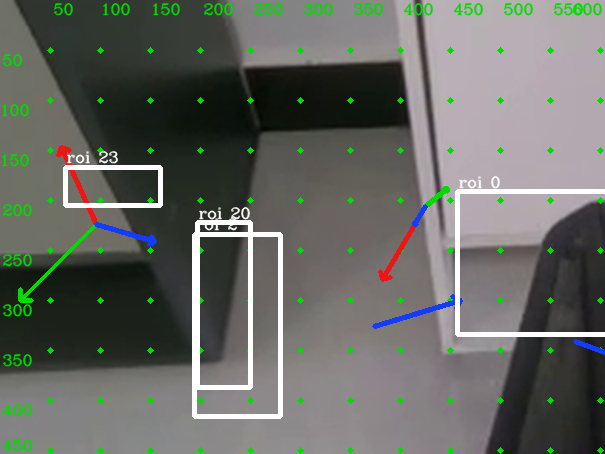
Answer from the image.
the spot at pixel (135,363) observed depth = 21.4 in
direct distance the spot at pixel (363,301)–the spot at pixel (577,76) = 8.9 in
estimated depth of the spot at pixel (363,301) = 21.6 in
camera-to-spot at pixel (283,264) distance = 22.7 in
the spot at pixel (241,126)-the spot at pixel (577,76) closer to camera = the spot at pixel (577,76)
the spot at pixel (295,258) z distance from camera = 22.7 in
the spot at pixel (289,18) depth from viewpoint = 23.5 in
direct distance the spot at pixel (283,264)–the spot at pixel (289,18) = 5.9 in
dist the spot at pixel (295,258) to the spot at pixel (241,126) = 3.6 in
